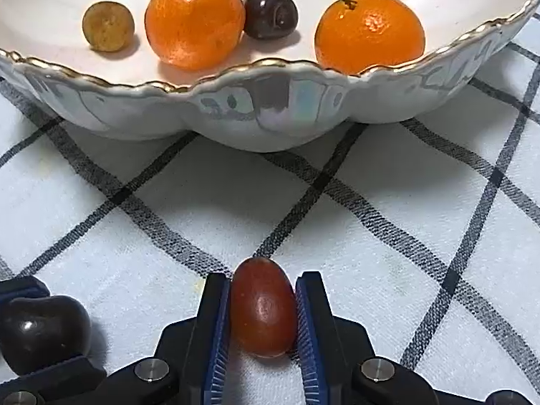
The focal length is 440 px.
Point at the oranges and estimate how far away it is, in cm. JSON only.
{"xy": [194, 21], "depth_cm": 16.8}
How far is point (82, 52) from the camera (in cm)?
20.3
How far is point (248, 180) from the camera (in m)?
0.165
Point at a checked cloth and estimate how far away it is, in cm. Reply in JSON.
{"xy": [505, 246], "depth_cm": 14.0}
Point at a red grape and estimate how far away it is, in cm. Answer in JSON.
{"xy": [263, 307], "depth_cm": 11.2}
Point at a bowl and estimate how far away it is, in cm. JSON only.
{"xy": [256, 123], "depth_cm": 12.1}
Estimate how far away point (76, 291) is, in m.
0.135
